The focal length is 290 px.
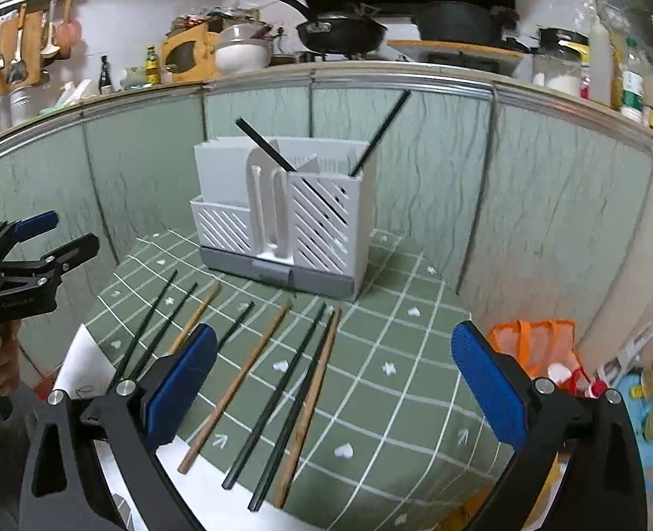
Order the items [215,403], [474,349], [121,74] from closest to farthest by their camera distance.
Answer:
[474,349] < [215,403] < [121,74]

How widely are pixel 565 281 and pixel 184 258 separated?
2.739 feet

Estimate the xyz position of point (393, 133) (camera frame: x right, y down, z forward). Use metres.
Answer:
(0.156, -0.305, 0.613)

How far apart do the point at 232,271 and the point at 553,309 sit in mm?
757

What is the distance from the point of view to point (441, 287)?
0.393 metres

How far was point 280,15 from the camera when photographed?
1.060 metres

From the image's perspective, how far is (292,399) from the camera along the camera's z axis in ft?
0.831

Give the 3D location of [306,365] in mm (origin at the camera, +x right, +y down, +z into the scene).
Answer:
(-20, 103, 287)

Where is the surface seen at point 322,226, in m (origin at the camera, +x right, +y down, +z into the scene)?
(-0.005, -0.044, 0.323)

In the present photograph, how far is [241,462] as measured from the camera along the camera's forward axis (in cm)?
19.6

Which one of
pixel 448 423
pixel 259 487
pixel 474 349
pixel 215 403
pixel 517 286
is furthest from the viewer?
pixel 517 286

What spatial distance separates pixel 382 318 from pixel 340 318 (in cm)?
5.1

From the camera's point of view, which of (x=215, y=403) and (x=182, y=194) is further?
(x=182, y=194)

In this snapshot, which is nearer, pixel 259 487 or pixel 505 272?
pixel 259 487

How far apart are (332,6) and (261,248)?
1213 millimetres

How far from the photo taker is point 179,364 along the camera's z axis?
0.081m

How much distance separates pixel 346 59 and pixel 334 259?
0.962 meters

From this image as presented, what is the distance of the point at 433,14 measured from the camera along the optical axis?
0.569m

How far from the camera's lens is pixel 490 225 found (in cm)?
58.7

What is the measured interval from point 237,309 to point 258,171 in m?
0.172

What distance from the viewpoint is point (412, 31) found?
869 mm

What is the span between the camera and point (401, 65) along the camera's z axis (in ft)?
1.705

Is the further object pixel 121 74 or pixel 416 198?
pixel 121 74
